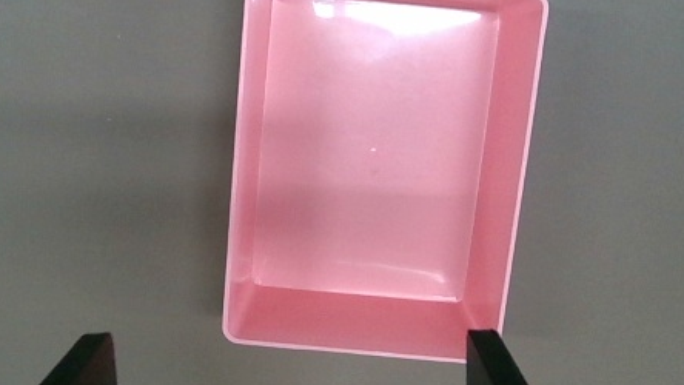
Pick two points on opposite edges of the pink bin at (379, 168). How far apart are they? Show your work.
Physical size: about 24.2 cm
Edges: (234, 153), (523, 179)
Size in pixels = sqrt((523 - 234)^2 + (179 - 153)^2) = 290 px
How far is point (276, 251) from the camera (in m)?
0.61
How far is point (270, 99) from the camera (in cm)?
58.3
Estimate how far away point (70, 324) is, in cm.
62.3
